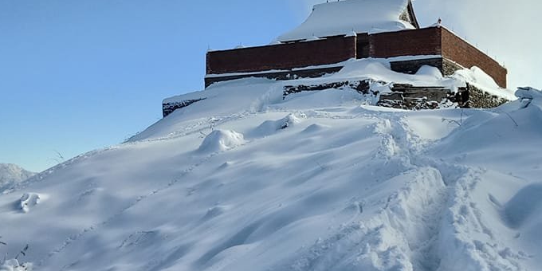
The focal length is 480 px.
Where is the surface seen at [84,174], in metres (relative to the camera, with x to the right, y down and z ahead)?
(-3.25, 0.67, 8.72)

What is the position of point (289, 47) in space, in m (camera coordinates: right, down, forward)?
(0.92, -4.12, 22.34)

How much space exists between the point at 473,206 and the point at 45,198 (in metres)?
6.70

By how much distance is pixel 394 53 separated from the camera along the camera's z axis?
20631mm

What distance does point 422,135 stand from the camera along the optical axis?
771cm

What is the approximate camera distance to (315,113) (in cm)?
1213

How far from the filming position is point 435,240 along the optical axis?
3462 mm

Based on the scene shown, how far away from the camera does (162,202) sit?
7.08 m

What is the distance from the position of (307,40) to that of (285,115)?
12.2m

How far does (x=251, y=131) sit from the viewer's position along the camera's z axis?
34.0 ft

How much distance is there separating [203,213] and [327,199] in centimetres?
212

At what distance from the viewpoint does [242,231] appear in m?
4.69

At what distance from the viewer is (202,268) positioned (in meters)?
4.35

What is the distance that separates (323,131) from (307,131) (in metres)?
0.37

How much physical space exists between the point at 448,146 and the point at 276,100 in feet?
39.4

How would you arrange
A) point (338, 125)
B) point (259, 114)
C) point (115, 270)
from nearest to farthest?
point (115, 270), point (338, 125), point (259, 114)

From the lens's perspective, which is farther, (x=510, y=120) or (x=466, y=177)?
(x=510, y=120)

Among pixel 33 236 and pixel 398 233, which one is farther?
pixel 33 236

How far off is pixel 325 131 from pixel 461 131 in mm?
2748

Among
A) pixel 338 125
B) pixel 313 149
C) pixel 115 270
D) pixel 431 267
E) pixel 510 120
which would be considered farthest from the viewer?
pixel 338 125

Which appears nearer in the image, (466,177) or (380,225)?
(380,225)

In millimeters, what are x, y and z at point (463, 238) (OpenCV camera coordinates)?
(1290, 686, 3158)

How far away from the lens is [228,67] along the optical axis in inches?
943
